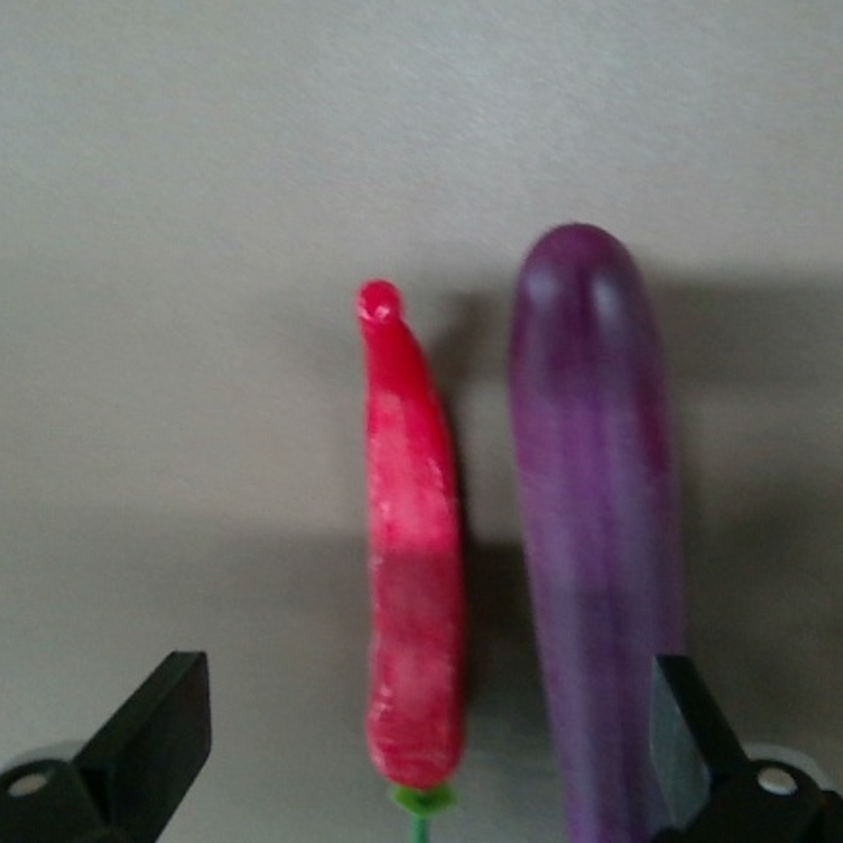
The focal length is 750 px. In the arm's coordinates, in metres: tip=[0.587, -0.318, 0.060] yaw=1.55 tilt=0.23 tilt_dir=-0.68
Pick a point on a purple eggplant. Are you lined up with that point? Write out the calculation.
Purple eggplant: pixel (600, 517)
Going straight down, the gripper lands at: (478, 529)
Error right in the picture ≈ 0.036 m
Error up in the picture ≈ 0.024 m
Picture right, in the arm's axes = (cos(yaw), sin(yaw)) = (cos(1.55), sin(1.55)) = (0.021, 1.000)
Picture up, in the arm's axes = (-sin(yaw), cos(yaw)) = (-1.000, 0.021)
Move = error right · picture right + error up · picture up = 0.036 · (0.021, 1.000) + 0.024 · (-1.000, 0.021) = (-0.023, 0.037) m
Target = tip + move = (0.587, -0.318) + (-0.023, 0.037) = (0.564, -0.281) m
Length of the move = √((-0.023)² + 0.037²) = 0.044 m
Lined up (within 0.02 m)? 0.044 ≥ 0.02, so no
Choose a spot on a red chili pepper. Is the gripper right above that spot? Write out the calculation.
Red chili pepper: pixel (412, 575)
Going straight down, the gripper lands at: (478, 529)
Error right in the picture ≈ -0.017 m
Error up in the picture ≈ -0.006 m
Picture right, in the arm's axes = (cos(yaw), sin(yaw)) = (cos(1.55), sin(1.55)) = (0.021, 1.000)
Picture up, in the arm's axes = (-sin(yaw), cos(yaw)) = (-1.000, 0.021)
Move = error right · picture right + error up · picture up = -0.017 · (0.021, 1.000) + (-0.006) · (-1.000, 0.021) = (0.006, -0.017) m
Target = tip + move = (0.587, -0.318) + (0.006, -0.017) = (0.593, -0.335) m
Length of the move = √(0.006² + (-0.017)²) = 0.018 m
Lined up (within 0.02 m)? 0.018 < 0.02, so yes
